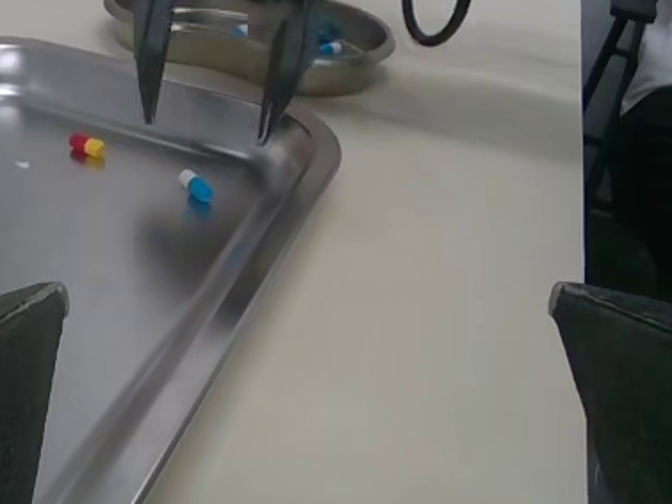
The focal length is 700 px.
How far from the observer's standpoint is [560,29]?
1.768 feet

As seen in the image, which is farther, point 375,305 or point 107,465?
point 375,305

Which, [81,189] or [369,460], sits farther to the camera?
[81,189]

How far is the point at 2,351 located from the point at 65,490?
0.347 feet

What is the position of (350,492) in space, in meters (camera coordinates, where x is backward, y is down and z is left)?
(-0.185, 0.062, -0.004)

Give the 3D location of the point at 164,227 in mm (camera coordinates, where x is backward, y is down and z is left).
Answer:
(-266, -10, 66)

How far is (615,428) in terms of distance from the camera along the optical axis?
0.294ft

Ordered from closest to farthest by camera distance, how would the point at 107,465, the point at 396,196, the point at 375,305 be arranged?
the point at 107,465
the point at 375,305
the point at 396,196

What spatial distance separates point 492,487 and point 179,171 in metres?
0.181

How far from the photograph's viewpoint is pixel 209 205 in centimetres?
28.1

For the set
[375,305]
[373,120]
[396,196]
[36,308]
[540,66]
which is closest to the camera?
[36,308]

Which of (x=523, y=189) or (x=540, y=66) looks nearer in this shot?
(x=523, y=189)

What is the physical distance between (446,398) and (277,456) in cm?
5.8

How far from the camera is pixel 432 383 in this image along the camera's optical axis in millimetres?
223

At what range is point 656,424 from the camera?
0.082 metres

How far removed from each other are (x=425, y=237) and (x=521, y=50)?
25.3 centimetres

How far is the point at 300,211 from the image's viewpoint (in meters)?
0.250

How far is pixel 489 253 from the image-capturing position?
0.934 feet

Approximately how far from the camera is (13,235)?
9.73 inches

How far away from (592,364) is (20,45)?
0.323 meters

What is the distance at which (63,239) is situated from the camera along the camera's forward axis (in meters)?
0.250

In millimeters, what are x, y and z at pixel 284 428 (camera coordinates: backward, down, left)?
(-197, 49, 15)

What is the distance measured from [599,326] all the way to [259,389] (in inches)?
5.13
